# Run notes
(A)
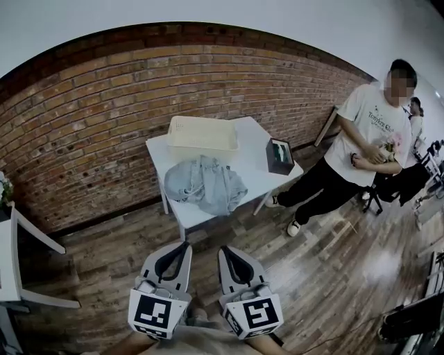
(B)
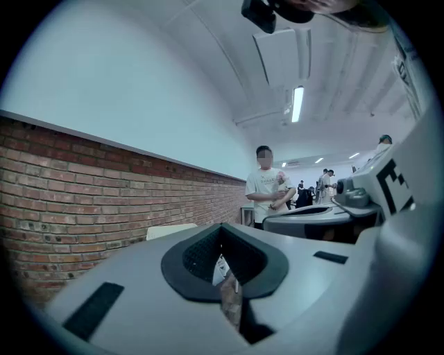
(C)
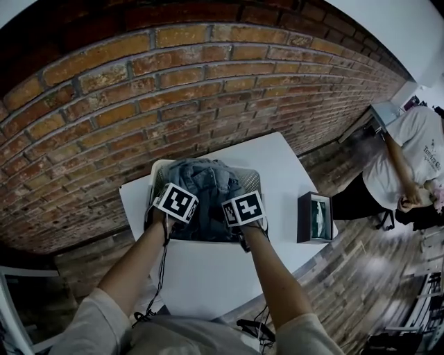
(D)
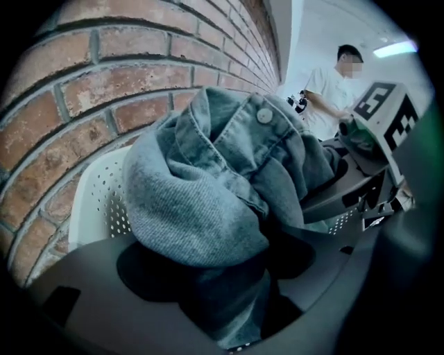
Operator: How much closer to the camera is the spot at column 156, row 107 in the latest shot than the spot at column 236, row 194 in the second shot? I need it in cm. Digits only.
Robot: 214.4
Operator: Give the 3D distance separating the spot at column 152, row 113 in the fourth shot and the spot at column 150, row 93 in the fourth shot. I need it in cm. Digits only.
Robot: 3.7
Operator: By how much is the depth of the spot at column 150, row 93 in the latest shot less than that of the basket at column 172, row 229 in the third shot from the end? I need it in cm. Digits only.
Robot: 57.3
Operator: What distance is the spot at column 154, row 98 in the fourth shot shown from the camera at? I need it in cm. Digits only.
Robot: 14.2
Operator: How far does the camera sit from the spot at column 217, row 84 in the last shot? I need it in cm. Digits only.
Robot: 26.0
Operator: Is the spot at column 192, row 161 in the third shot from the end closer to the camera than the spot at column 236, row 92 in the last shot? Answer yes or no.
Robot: No.
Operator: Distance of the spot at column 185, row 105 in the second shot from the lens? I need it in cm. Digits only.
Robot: 91.7
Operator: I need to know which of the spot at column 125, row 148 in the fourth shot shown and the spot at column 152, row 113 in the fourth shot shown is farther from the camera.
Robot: spot at column 152, row 113 in the fourth shot shown
